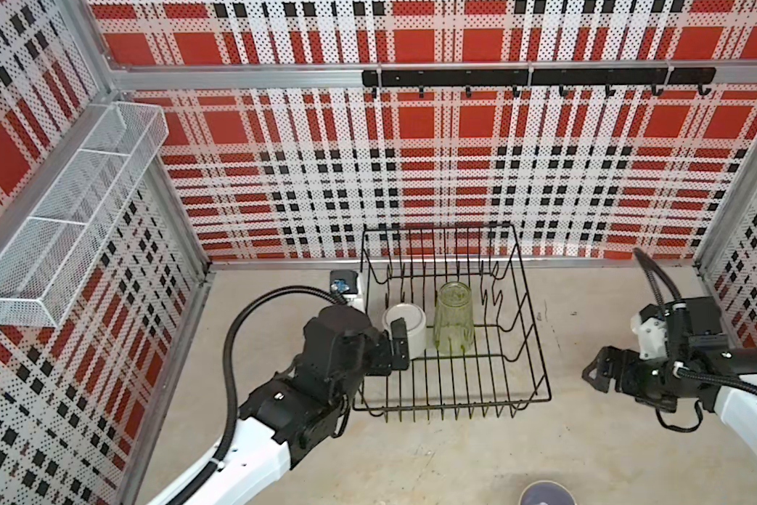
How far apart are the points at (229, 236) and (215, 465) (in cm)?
84.9
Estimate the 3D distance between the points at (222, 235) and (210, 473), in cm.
85.3
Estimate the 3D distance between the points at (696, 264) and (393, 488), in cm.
88.3
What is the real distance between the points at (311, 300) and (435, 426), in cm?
42.1
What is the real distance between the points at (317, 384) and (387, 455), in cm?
40.3
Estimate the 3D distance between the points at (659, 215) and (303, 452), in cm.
97.5
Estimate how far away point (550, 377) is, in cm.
90.0
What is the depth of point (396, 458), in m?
0.935
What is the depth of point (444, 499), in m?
0.888
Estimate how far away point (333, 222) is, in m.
1.208
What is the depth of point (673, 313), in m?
0.690
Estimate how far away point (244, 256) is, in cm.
128.2
